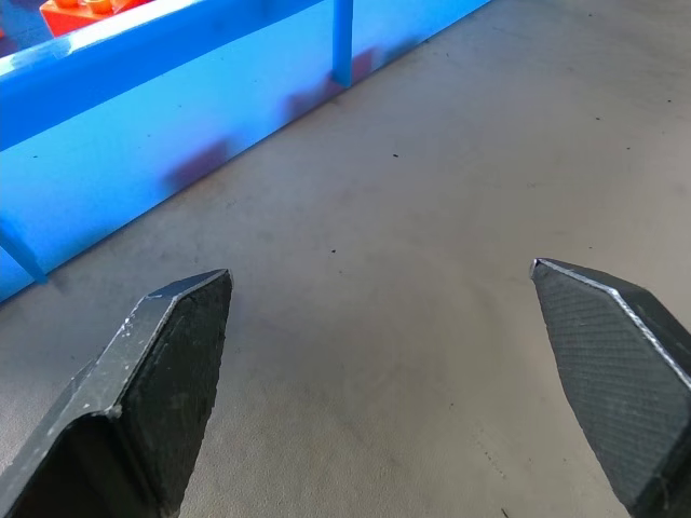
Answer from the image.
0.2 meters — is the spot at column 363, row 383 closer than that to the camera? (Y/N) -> Y.
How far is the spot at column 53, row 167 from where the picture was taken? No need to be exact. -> Roughly 11 centimeters.
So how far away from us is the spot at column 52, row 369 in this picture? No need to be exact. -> Roughly 11 centimeters.
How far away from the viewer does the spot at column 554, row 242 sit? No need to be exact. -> Roughly 14 centimeters.
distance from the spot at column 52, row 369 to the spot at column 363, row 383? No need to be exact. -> Roughly 8 centimeters.
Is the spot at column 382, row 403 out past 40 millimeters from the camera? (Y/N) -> Y.
